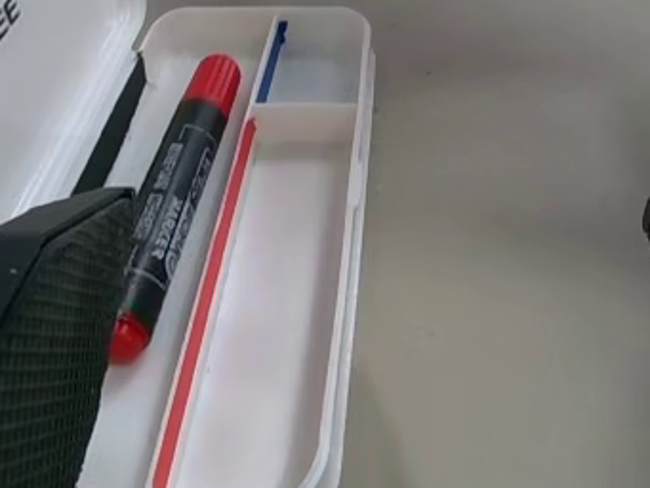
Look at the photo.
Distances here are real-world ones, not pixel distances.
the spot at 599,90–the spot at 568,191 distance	4.9 cm
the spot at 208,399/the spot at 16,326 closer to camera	the spot at 16,326
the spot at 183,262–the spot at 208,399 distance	4.0 cm
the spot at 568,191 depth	20.7 cm
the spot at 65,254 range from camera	8.0 cm
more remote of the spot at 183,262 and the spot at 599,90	the spot at 599,90
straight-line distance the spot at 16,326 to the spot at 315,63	19.3 cm
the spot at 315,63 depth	24.8 cm
